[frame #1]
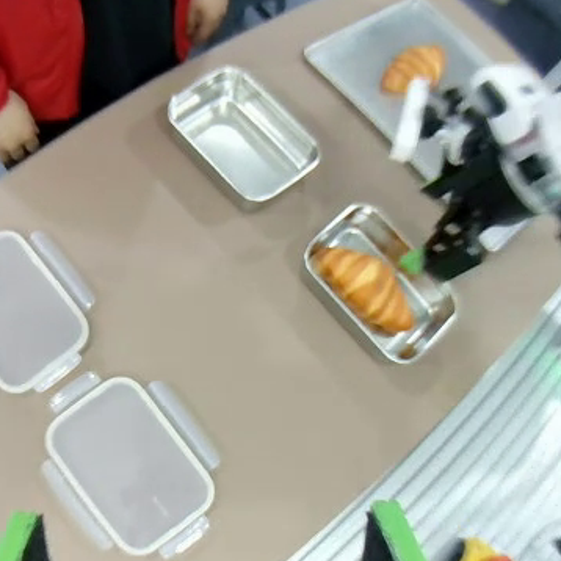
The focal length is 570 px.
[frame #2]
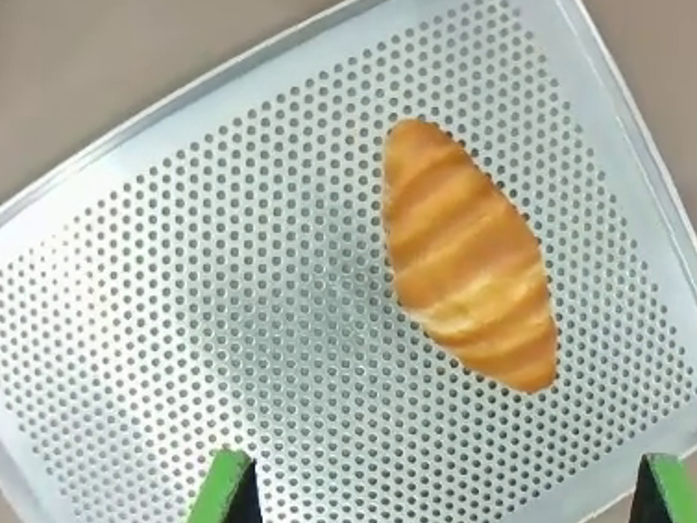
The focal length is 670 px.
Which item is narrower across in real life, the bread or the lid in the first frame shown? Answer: bread
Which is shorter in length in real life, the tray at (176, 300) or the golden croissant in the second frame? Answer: golden croissant
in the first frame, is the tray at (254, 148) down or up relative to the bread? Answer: up
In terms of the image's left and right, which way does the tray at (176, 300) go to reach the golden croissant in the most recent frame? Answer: right
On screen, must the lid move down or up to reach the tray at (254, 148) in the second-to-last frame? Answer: up
